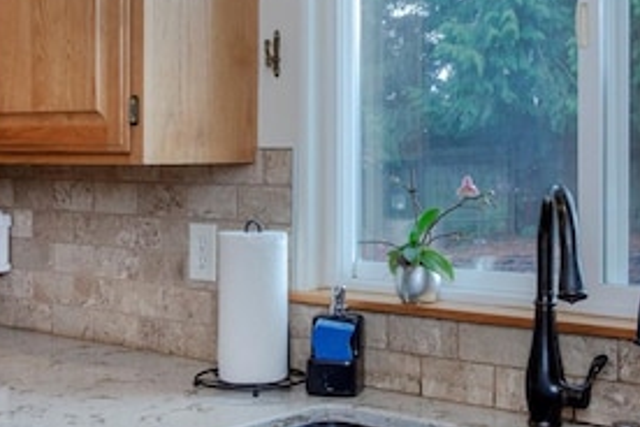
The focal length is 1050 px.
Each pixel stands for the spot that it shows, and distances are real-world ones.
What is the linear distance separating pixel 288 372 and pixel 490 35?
0.77 metres

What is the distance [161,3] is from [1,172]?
0.98m

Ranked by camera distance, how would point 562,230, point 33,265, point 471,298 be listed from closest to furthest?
point 562,230 → point 471,298 → point 33,265

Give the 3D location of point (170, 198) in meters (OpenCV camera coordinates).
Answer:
(-0.34, -0.03, 2.42)

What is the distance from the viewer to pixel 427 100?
2.08m

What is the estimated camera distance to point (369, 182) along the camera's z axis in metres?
2.18

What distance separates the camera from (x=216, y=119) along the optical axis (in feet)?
7.17

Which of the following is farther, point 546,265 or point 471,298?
point 471,298

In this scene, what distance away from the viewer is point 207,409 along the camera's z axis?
1.90m

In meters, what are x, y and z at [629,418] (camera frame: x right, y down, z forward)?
(0.51, 0.34, 1.68)

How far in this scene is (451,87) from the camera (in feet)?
6.68

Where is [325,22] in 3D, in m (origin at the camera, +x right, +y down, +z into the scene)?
(0.01, -0.39, 2.17)

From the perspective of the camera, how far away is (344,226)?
218 centimetres

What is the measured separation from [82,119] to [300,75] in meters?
0.44

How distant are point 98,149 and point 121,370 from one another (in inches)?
18.7

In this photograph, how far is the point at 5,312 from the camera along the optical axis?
2844 mm

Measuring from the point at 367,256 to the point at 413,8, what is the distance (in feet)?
1.69

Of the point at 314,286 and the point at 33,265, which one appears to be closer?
the point at 314,286

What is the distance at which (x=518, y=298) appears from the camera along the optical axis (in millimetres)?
1915

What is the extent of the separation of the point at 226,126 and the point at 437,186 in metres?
0.47

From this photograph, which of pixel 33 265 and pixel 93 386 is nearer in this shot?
pixel 93 386

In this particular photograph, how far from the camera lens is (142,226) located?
8.14ft

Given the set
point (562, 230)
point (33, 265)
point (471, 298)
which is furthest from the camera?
point (33, 265)
